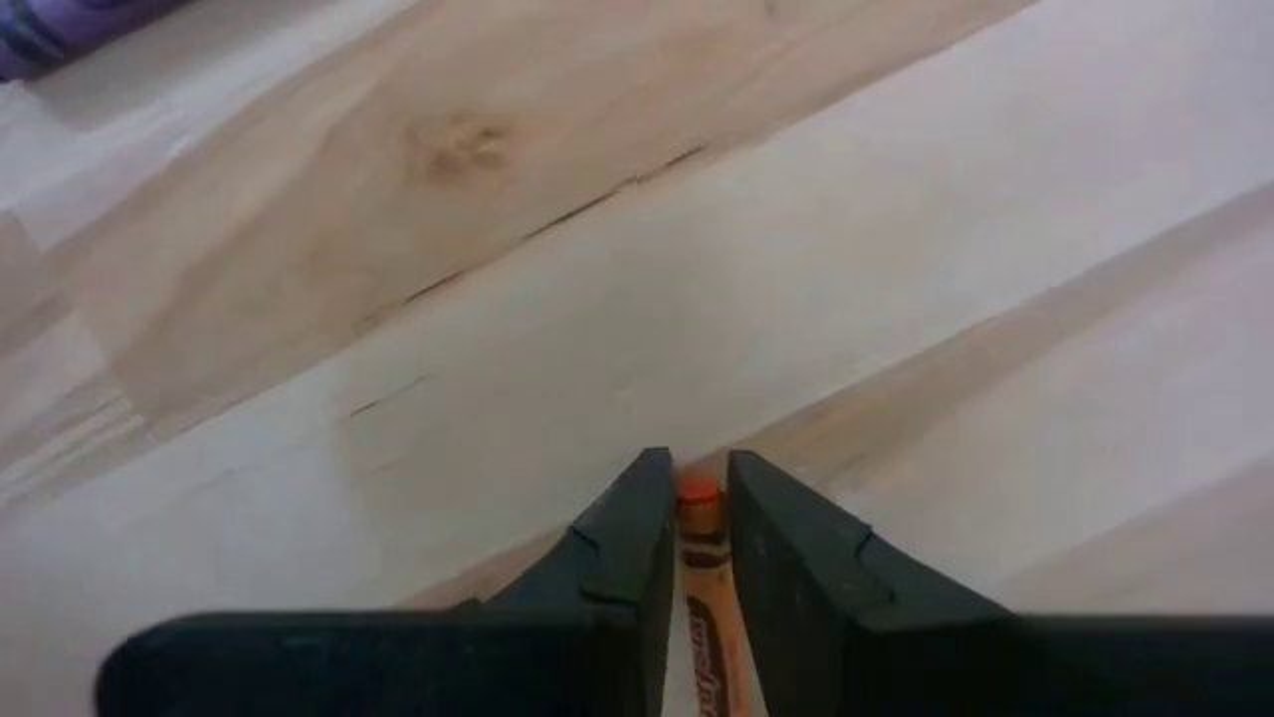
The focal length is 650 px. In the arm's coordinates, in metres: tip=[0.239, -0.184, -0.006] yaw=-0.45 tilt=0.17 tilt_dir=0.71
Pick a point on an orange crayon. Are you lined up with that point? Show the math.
Orange crayon: at (697, 522)
Spot straight below the gripper: (702, 476)
Gap right in the image ≈ -0.001 m
Gap up in the image ≈ -0.007 m
Image right, in the arm's axes = (cos(yaw), sin(yaw)) = (cos(-0.45), sin(-0.45)) = (0.900, -0.435)
Image up, in the arm's axes = (-sin(yaw), cos(yaw)) = (0.435, 0.900)
Move = gap right · image right + gap up · image up = -0.001 · (0.900, -0.435) + (-0.007) · (0.435, 0.900) = (-0.004, -0.006) m
Goal = tip + move = (0.239, -0.184) + (-0.004, -0.006) = (0.235, -0.190) m
Distance to move = √((-0.004)² + (-0.006)²) = 0.007 m
Lined up (within 0.02 m)? 0.007 < 0.02, so yes
